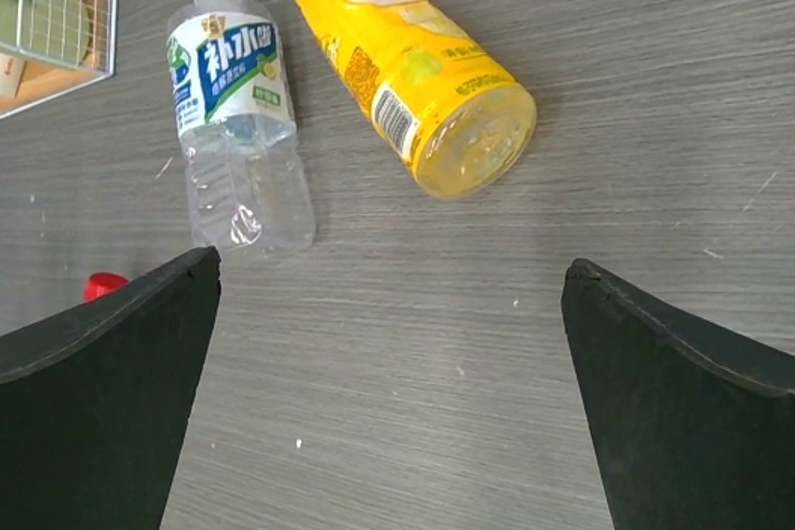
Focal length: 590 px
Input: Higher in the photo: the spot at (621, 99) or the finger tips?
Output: the spot at (621, 99)
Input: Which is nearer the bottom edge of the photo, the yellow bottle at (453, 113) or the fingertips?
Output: the fingertips
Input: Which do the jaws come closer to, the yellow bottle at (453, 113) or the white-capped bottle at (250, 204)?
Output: the yellow bottle
